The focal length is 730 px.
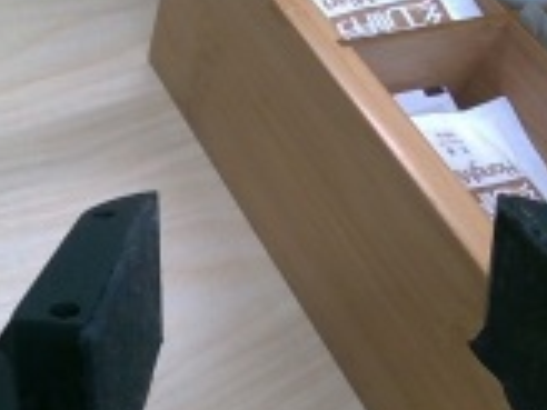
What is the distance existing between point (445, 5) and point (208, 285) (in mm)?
120

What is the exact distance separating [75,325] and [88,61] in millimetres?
219

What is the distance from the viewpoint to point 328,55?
19.4 cm

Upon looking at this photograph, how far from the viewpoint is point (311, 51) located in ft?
0.639

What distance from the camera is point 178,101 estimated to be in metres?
0.268

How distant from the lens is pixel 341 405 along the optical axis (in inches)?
8.39

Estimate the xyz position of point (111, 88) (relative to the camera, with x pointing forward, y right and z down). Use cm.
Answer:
(26.8, -6.0, -4.3)

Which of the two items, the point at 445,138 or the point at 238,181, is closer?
the point at 445,138

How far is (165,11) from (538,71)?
0.130m

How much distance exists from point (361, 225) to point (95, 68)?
132 mm

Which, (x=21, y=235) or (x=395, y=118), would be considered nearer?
(x=395, y=118)

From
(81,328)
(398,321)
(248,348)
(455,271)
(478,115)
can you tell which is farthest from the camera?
(478,115)

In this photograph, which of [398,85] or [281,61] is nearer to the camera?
[281,61]

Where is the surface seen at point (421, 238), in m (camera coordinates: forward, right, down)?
(0.176, 0.036, 0.008)

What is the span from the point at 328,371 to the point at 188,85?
0.112m

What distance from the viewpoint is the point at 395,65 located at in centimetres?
22.1

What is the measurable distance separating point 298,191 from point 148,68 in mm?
98

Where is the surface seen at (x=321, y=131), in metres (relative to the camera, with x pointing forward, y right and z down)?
(0.200, 0.013, -0.020)

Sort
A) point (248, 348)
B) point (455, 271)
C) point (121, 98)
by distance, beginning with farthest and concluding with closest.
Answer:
1. point (121, 98)
2. point (248, 348)
3. point (455, 271)

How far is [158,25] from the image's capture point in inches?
10.54

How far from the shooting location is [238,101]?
23.3 cm

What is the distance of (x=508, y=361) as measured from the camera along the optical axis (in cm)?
10.0

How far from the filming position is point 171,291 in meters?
0.221
